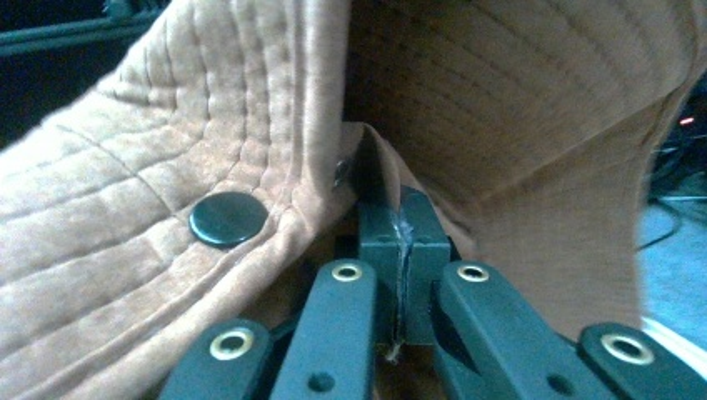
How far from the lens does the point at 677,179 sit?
1573mm

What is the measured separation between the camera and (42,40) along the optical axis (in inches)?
32.15

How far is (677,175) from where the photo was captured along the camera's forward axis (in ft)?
5.13

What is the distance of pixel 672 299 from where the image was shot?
3.754 feet

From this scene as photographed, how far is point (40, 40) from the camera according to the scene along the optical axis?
0.82 m

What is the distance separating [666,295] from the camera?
115.9 centimetres

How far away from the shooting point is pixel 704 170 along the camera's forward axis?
1.58 meters

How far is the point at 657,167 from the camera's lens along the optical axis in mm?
1519

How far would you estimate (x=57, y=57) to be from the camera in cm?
83.8

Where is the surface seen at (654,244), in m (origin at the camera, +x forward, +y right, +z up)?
(1.359, 1.140, -0.169)
